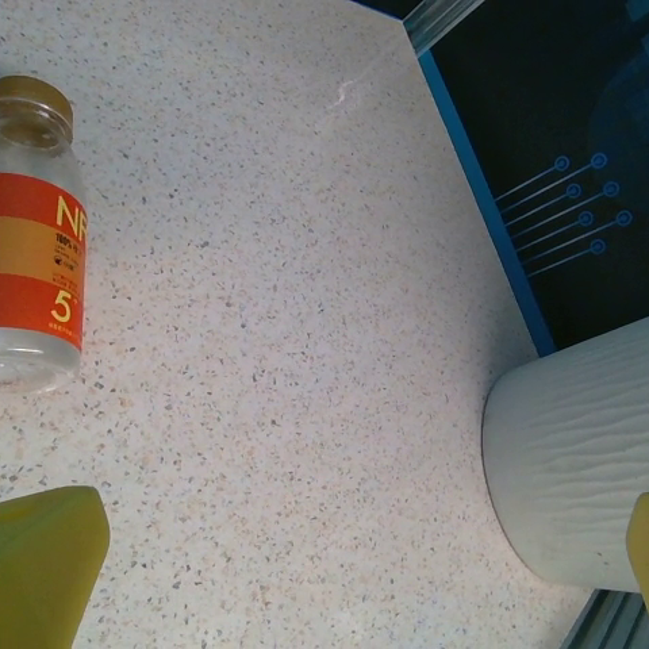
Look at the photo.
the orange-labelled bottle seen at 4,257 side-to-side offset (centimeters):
left 15.0
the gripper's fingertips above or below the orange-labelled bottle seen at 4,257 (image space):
below
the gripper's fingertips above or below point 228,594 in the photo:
above
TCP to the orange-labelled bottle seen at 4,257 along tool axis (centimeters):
13.4
